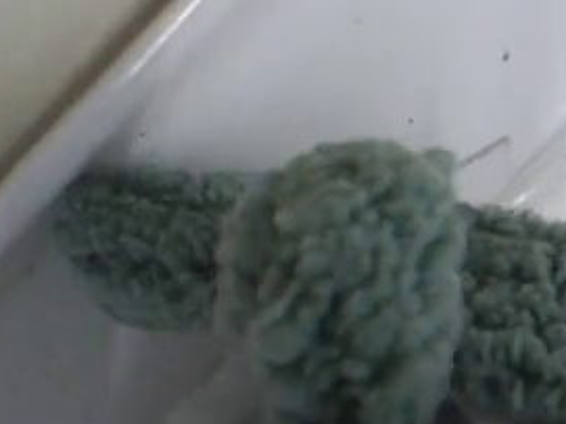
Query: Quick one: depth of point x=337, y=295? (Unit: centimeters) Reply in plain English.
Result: The depth of point x=337, y=295 is 11 centimeters.
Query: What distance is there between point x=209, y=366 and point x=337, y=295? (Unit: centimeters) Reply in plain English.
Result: Going straight from point x=209, y=366 to point x=337, y=295 covers 10 centimeters.
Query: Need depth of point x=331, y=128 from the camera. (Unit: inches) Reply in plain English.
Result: The distance between the lens and point x=331, y=128 is 8 inches.
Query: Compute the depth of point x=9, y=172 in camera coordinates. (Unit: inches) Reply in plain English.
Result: Point x=9, y=172 lies at roughly 7 inches from the camera.
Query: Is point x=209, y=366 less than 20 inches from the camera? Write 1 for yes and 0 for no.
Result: 1
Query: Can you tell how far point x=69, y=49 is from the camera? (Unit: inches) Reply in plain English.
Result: Point x=69, y=49 appears at a camera distance of 7 inches.
